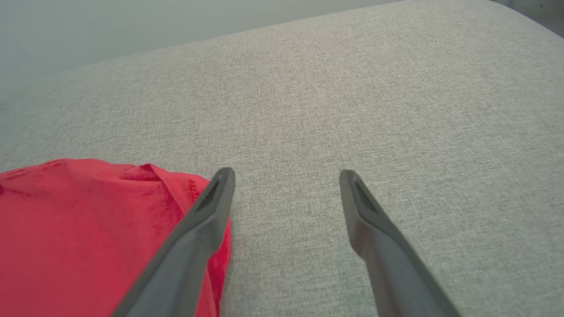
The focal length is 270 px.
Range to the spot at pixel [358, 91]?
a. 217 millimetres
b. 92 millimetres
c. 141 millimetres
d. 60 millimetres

a

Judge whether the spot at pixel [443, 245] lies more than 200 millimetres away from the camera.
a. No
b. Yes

a

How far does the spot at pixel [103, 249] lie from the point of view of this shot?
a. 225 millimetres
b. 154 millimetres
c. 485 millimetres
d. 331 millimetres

b

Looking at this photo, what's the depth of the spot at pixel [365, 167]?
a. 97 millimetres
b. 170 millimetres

b

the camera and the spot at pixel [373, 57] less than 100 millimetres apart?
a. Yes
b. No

b

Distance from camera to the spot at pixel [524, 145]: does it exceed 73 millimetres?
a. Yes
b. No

a

